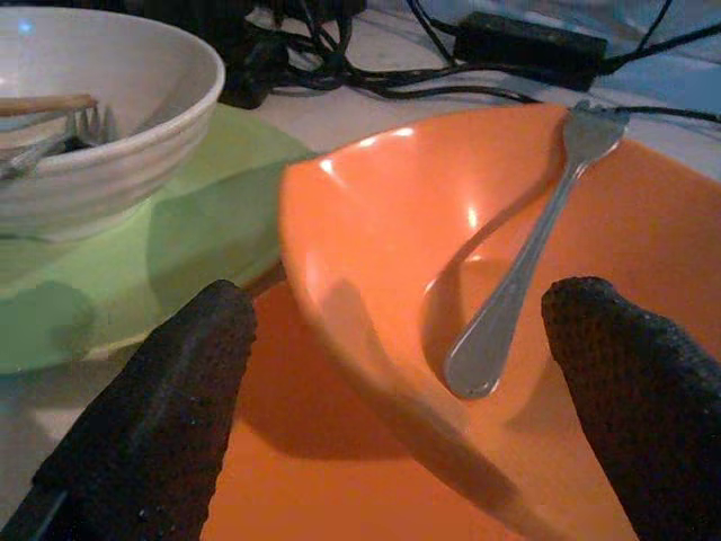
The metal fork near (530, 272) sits 18.1 centimetres from the camera.
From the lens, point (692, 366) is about 6.5 centimetres away.
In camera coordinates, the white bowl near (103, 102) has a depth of 23.5 centimetres.
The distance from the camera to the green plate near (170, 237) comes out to 21.1 centimetres.
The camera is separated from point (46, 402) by 15.8 centimetres.
